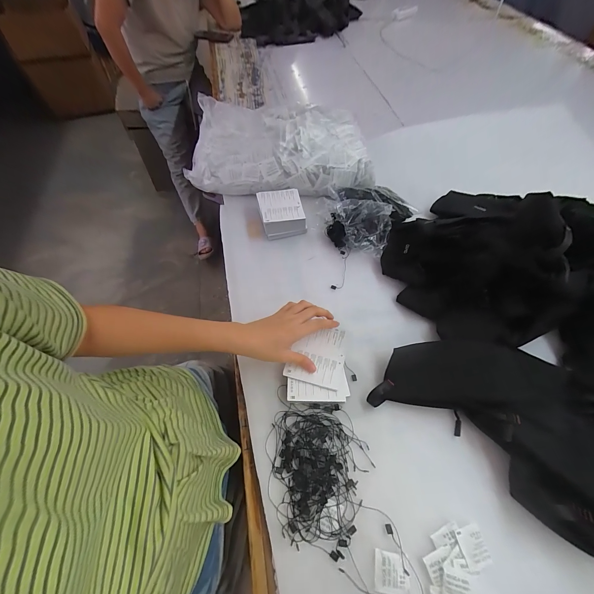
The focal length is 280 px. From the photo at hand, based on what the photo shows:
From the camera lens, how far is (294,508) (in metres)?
0.367

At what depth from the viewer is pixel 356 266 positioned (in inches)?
23.20

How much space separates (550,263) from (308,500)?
0.482 metres

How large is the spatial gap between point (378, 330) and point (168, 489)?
39.1 centimetres

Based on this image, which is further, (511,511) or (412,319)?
(412,319)

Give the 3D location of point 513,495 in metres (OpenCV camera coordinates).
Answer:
(0.296, 0.272, 0.383)

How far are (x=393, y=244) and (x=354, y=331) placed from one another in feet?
0.715

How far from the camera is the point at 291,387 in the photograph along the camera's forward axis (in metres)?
0.438

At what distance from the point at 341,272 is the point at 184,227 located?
55.25 inches

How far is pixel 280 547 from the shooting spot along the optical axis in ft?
1.143

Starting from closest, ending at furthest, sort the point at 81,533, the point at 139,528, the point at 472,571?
1. the point at 81,533
2. the point at 139,528
3. the point at 472,571

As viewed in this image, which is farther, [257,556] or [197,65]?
[197,65]

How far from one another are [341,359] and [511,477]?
28.0 centimetres

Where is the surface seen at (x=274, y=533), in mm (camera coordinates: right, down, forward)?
(-28, 299, 355)

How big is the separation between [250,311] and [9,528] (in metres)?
0.412

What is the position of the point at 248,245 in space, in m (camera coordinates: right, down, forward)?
(-0.107, -0.114, 0.618)

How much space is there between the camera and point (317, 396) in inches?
17.04

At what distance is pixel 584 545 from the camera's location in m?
0.349

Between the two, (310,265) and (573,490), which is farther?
(310,265)

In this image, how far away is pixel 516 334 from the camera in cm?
47.2

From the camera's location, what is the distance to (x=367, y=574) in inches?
13.39

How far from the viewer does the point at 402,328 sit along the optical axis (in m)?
0.523

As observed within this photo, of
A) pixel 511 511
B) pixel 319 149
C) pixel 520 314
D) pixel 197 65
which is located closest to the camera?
pixel 511 511
